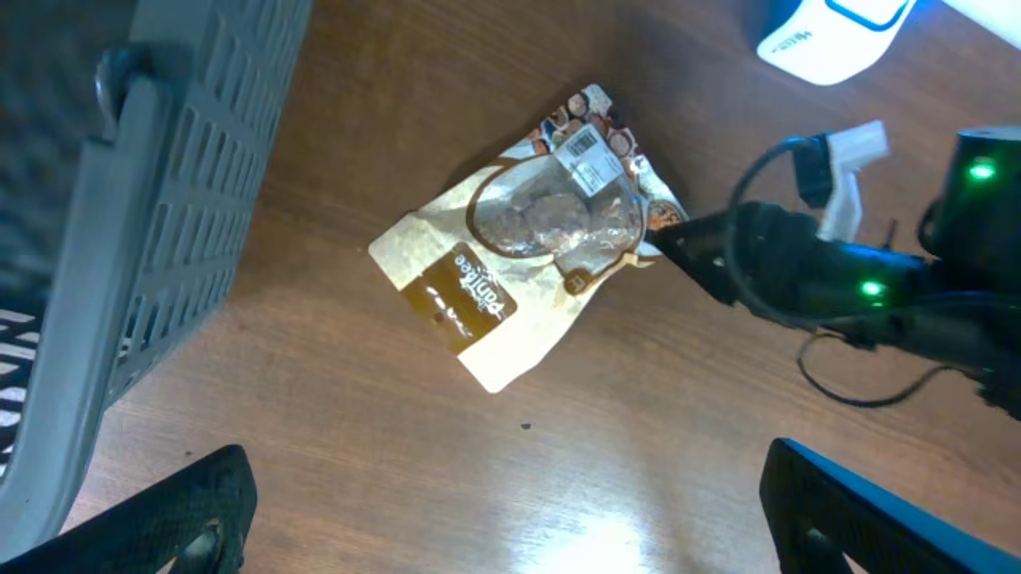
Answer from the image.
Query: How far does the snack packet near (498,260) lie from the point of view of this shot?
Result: about 40.8 cm
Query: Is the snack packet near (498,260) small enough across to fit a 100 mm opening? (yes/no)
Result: no
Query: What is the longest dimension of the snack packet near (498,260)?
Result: about 22.1 cm
